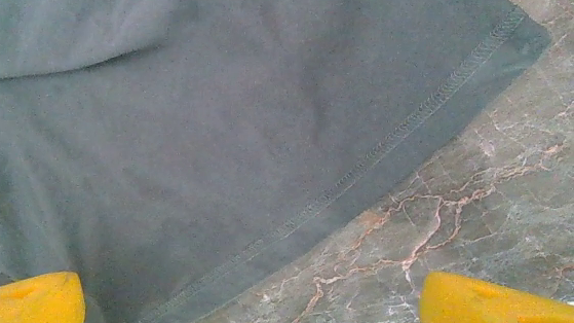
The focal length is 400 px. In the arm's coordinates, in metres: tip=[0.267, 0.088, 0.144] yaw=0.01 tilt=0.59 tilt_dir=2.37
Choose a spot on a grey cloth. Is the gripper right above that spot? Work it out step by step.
Grey cloth: at (170, 86)
Where the gripper would land: (356, 197)
Error right in the image ≈ -0.114 m
Error up in the image ≈ 0.061 m
Image right, in the arm's axes = (cos(yaw), sin(yaw)) = (cos(0.01), sin(0.01)) = (1.000, 0.010)
Image up, in the arm's axes = (-sin(yaw), cos(yaw)) = (-0.010, 1.000)
Move = error right × image right + error up × image up = -0.114 × (1.000, 0.010) + 0.061 × (-0.010, 1.000) = (-0.115, 0.060) m
Target = tip + move = (0.267, 0.088) + (-0.115, 0.060) = (0.152, 0.148) m
Distance to move = √((-0.115)² + 0.060²) = 0.130 m
Lined up (within 0.02 m)? 0.130 ≥ 0.02, so no
